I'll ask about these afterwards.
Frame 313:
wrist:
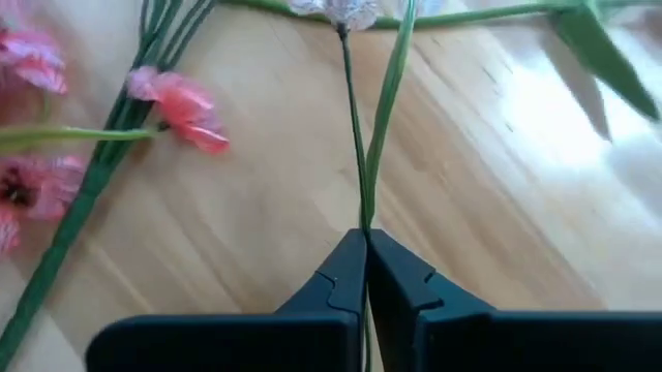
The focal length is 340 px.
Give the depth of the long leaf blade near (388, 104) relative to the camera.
15.2 cm from the camera.

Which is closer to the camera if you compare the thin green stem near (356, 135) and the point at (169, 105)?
The point at (169, 105) is closest.

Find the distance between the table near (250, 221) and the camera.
That's 12.5 cm.

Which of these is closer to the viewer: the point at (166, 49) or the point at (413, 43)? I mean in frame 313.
It looks like the point at (166, 49) is nearer.

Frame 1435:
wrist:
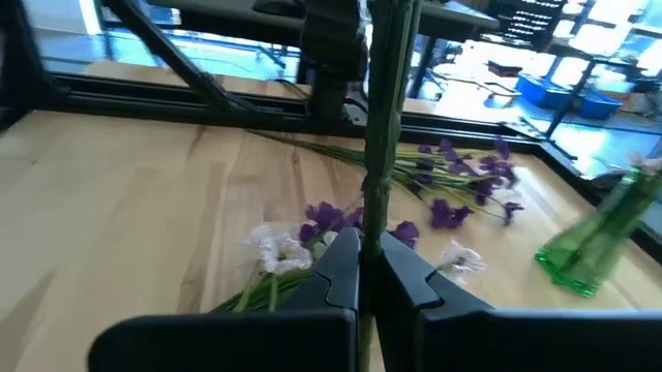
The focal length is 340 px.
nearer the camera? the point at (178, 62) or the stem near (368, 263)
It's the stem near (368, 263).

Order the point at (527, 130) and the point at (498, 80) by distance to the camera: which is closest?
Should be the point at (527, 130).

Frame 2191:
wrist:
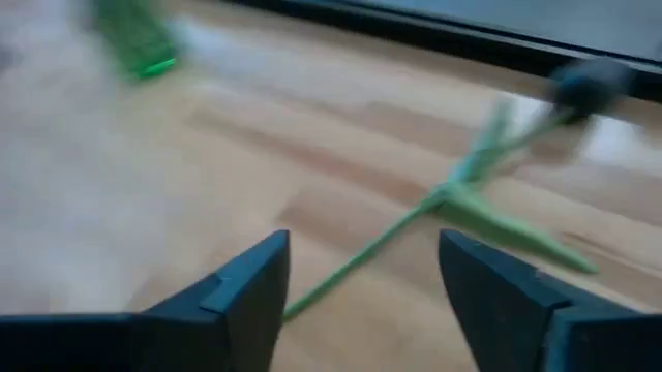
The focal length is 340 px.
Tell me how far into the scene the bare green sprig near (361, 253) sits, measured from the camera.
18.5 cm or so.

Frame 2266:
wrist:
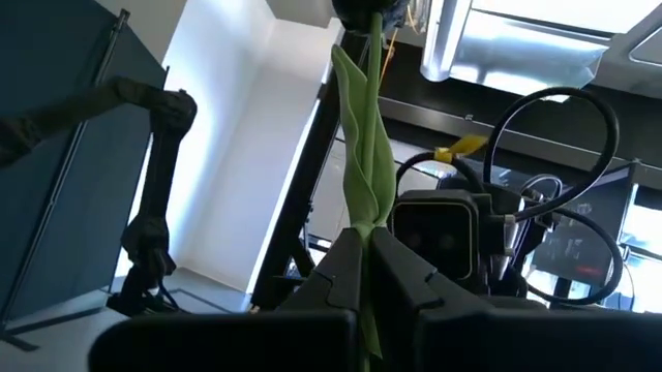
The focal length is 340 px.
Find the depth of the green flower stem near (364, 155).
The green flower stem near (364, 155) sits about 11.4 cm away.

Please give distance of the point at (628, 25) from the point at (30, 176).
About 326.4 cm.

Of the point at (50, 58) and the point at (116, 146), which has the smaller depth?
The point at (50, 58), I think.

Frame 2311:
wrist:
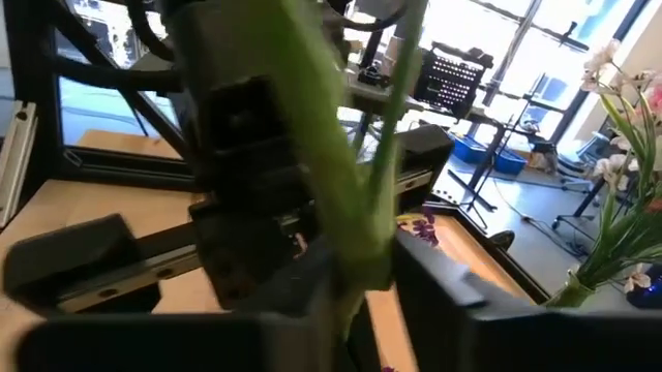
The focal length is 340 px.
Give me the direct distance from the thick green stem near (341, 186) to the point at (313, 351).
4.5 cm or so.

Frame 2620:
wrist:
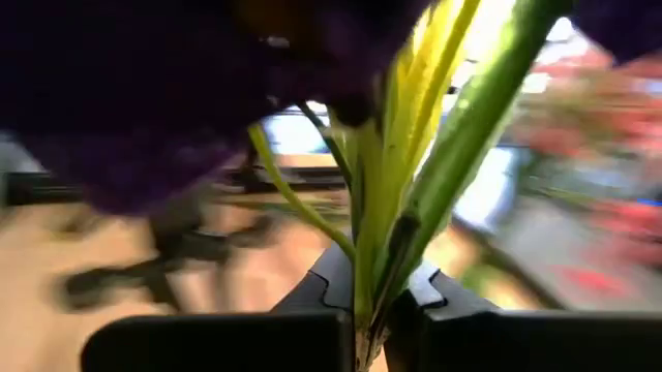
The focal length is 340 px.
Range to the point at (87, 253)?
It's about 43.6 cm away.

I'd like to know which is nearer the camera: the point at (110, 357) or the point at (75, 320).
That's the point at (110, 357).

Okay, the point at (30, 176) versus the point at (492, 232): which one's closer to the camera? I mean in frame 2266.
Should be the point at (492, 232).

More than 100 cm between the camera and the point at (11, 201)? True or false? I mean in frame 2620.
false

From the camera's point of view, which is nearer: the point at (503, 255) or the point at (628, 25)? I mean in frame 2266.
The point at (503, 255), it seems.

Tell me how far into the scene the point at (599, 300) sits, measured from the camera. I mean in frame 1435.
About 32.4 cm from the camera.

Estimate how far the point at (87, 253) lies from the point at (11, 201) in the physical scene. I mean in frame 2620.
Around 17.5 cm, point to point.

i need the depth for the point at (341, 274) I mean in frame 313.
Looks like 7.4 cm.

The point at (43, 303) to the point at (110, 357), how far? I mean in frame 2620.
Roughly 45.7 cm.

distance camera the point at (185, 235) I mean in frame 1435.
The camera is 29.1 cm from the point at (185, 235).

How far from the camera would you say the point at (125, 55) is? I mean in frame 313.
Looks like 13.5 cm.

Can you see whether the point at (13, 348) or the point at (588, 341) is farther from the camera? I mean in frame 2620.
The point at (13, 348) is further away.

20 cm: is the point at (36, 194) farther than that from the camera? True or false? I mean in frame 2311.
true

